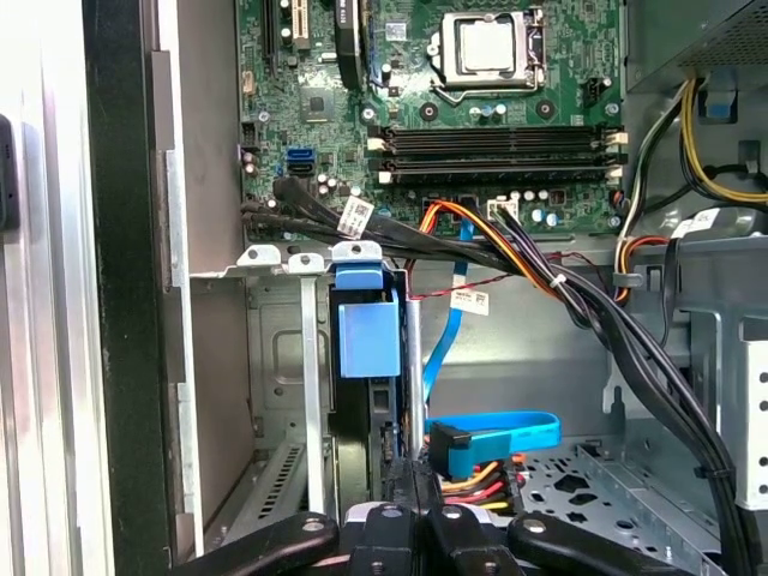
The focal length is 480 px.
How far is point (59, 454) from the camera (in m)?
0.33
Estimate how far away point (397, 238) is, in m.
0.24
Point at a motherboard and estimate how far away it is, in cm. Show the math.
Location: (399, 105)
Opposite edges: (240, 117), (621, 117)
Size in the image = 621 - 240 = 381 px
Real size ≈ 24.2 cm
Depth = focal length × real size / size in the image = 480 × 24.2 / 381 = 30.5 cm
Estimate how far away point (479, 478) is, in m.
0.17
